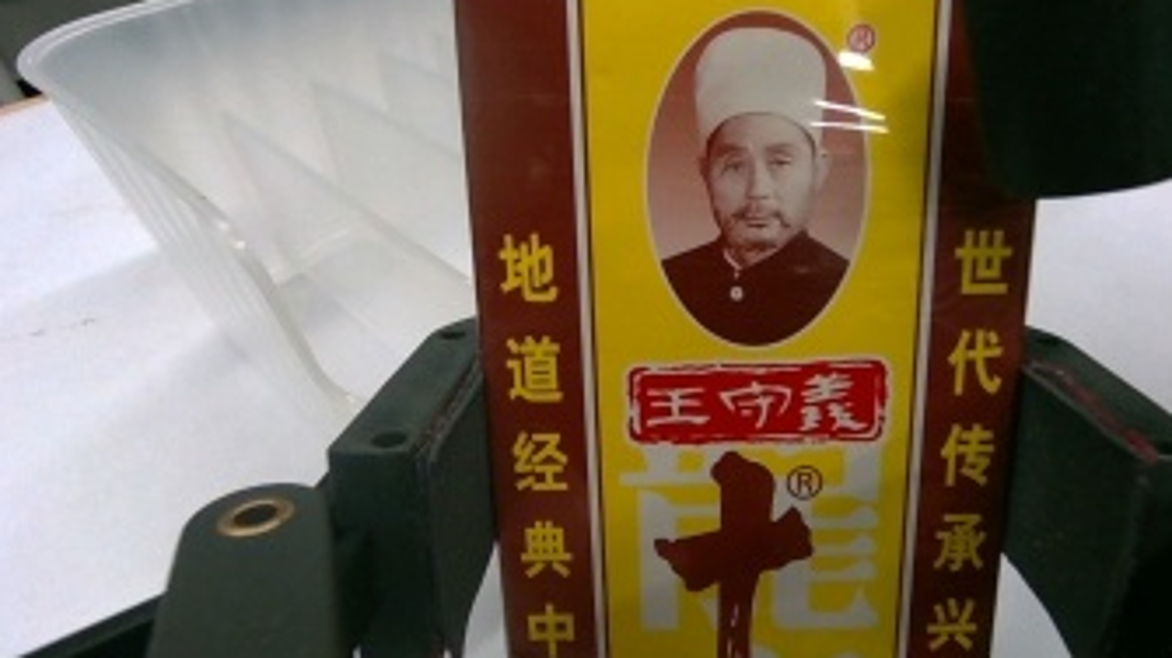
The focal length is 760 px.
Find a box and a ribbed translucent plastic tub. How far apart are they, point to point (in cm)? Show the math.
Box: at (753, 243), depth ≈ 7.2 cm
Ribbed translucent plastic tub: at (253, 92), depth ≈ 22.8 cm
Offset across the image ≈ 14.8 cm
Depth offset = 22.8 - 7.2 = 15.6 cm
Distance = √(offset across the image² + depth offset²) = √(14.8² + 15.6²) = 21.5 cm
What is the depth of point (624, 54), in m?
0.068
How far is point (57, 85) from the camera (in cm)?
18.1
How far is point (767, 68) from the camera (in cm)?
6.8
